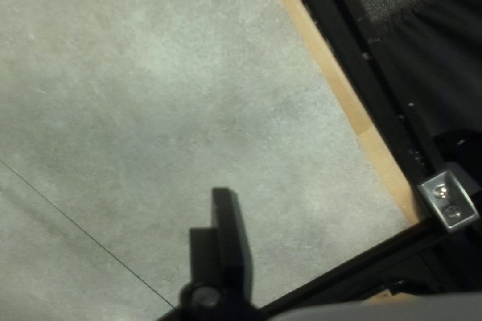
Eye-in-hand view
1. Please tell me the depth of the metal bracket @ 441,188 as seen from the camera. Tell me briefly.
282 mm or so.
2. Sanity check: how long is the metal bracket @ 441,188 really? Tell me briefly.
I'd guess 34 mm.
